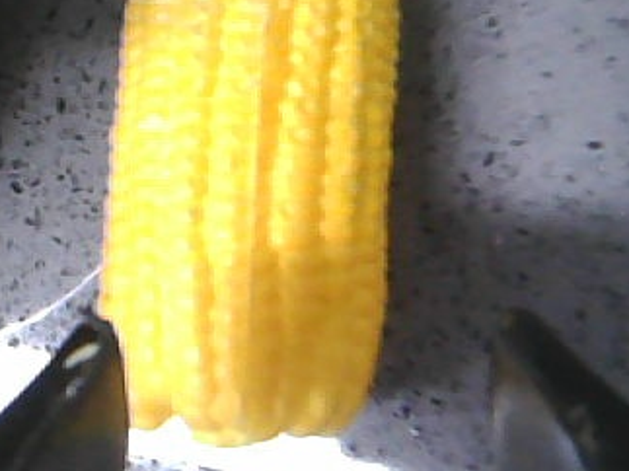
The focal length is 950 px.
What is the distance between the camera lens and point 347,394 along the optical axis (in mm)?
153

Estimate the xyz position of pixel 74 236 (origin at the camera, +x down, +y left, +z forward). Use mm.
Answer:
(0, 49, 196)

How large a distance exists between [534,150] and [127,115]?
0.252ft

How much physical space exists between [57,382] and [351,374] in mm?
63

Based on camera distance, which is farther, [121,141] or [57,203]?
[57,203]

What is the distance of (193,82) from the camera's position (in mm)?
145

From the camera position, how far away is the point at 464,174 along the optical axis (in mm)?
182

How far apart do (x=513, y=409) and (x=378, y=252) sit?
0.061m

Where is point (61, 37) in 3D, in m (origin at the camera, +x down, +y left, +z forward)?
(-0.042, 0.054, 0.198)

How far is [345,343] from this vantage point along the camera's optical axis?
151 mm

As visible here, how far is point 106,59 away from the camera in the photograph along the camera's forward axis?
196 mm

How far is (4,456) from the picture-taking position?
0.280 feet

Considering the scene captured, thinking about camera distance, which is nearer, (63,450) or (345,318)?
(63,450)

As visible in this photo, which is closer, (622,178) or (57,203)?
(622,178)

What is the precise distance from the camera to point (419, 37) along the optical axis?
7.26 inches

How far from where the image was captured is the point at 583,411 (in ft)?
0.294

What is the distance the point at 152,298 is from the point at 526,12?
9.1cm

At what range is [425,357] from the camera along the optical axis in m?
0.183

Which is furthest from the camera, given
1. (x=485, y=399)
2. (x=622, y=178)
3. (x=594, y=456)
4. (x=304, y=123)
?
(x=622, y=178)

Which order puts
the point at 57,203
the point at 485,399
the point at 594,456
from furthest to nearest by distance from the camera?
1. the point at 57,203
2. the point at 485,399
3. the point at 594,456

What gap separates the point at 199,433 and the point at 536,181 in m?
0.077

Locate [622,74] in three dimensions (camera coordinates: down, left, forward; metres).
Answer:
(-0.030, -0.057, 0.177)

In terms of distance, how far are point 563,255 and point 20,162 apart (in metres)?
0.111
